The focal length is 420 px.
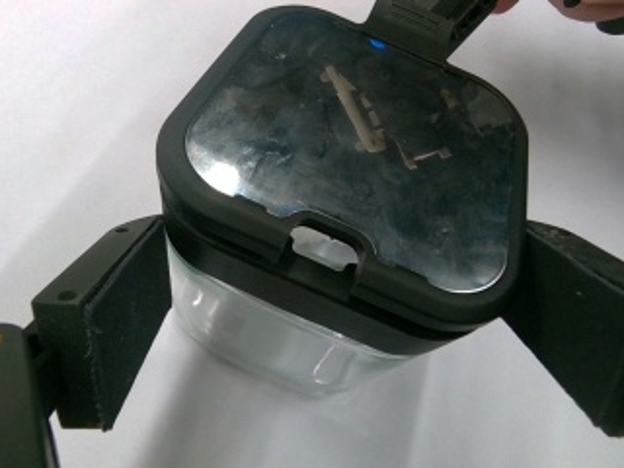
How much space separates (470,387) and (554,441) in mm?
35

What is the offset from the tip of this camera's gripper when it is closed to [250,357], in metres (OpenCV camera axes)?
(-0.024, 0.038, 0.024)

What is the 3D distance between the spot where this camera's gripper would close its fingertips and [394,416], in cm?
7.7

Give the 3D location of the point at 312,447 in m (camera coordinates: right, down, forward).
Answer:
(0.000, 0.070, 0.139)

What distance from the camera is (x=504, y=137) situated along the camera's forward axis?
0.360ft

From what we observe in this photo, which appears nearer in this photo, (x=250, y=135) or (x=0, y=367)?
(x=0, y=367)

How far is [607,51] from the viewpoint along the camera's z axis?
0.312m

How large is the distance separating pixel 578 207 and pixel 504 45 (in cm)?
12.7

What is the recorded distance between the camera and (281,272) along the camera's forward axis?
0.276 ft

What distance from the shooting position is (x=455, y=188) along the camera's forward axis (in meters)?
0.097

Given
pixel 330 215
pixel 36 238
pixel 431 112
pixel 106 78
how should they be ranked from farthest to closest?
pixel 106 78 > pixel 36 238 > pixel 431 112 > pixel 330 215

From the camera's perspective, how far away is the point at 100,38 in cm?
20.7

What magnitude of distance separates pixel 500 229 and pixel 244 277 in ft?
0.171

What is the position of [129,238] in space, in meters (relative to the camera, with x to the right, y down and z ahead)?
(-0.038, 0.001, 0.087)

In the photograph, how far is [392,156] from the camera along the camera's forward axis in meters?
0.098

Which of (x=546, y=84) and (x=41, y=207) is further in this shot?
(x=546, y=84)

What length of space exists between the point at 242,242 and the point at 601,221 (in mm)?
215

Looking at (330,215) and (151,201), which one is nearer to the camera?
(330,215)

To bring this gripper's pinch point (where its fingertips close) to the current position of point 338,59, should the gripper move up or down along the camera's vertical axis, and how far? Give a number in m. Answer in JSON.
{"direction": "up", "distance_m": 0.047}

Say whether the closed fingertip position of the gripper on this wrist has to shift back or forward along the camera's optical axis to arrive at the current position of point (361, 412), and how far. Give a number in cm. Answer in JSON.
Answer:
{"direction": "forward", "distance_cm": 3.6}

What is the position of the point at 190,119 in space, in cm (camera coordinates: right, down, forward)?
(-2.6, -2.5, 9.0)

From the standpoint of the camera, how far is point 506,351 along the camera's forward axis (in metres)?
0.173

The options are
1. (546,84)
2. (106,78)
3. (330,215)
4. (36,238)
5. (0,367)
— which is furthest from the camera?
(546,84)

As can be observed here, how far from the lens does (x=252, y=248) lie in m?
0.083

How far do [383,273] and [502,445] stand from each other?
0.114m

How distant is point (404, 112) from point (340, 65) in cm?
2.1

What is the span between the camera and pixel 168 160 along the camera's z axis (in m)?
0.083
